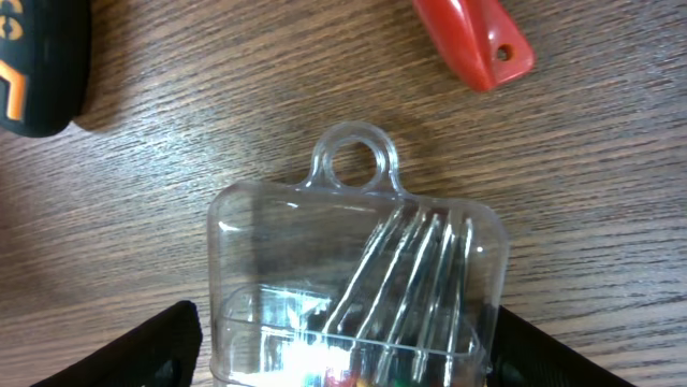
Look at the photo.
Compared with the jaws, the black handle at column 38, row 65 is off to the left.
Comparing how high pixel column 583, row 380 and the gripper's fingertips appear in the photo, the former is lower.
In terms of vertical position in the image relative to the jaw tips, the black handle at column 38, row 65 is further up.
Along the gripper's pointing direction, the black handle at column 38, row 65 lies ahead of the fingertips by 21 mm.
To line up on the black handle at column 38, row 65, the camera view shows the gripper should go up.
